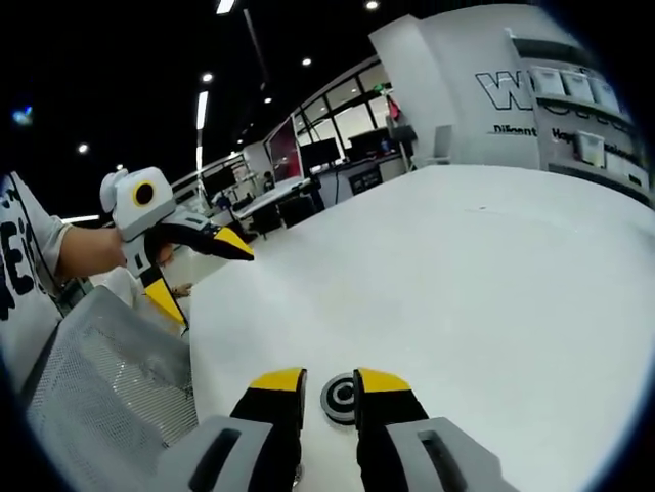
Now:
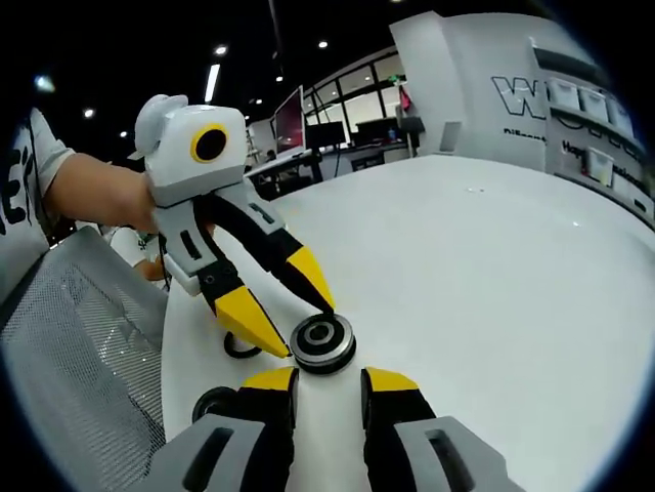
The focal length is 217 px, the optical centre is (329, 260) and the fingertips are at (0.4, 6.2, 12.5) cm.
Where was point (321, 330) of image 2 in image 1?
[346, 391]
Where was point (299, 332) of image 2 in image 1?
[328, 391]
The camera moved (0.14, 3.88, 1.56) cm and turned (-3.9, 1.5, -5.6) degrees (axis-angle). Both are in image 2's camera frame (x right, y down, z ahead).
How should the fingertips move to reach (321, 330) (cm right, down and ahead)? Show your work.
Match in image 1: (346, 391)
Lens distortion: too large to triangulate
Depth by eye ≈ 13.6 cm
Right of the camera = (x - centre x) * depth / focal length = (321 - 329) * 13.6 / 217 = -0.5 cm
Down from the camera = (y - centre y) * depth / focal length = (330 - 260) * 13.6 / 217 = 4.4 cm
From the fingertips = (right, down, depth) - fingertips = (-0.5, 4.4, 13.6) - (0.4, 6.2, 12.5) = (-0.9, -1.8, 1.1) cm
Between the fingers? maybe
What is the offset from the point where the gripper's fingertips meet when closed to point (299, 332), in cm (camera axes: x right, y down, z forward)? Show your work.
Match in image 1: (328, 391)
Lens distortion: too large to triangulate
Depth by eye ≈ 13.7 cm
Right of the camera ≈ -2.0 cm
Down from the camera ≈ 4.7 cm
From the fingertips = (right, down, depth) - fingertips = (-2.0, 4.7, 13.7) - (0.4, 6.2, 12.5) = (-2.4, -1.5, 1.2) cm
Between the fingers? maybe
